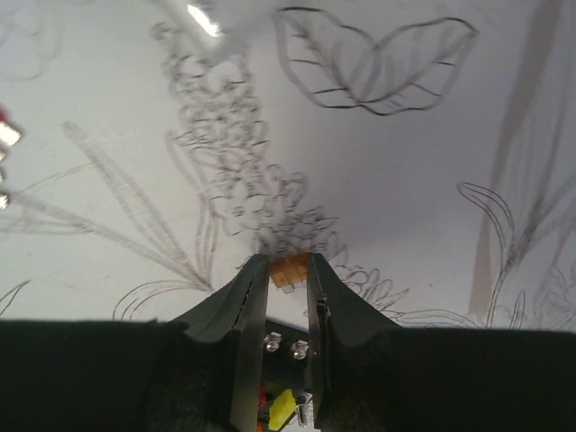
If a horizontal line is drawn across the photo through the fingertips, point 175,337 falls below it.
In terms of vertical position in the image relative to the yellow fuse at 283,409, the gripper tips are further up.
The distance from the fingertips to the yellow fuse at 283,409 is 7 centimetres.
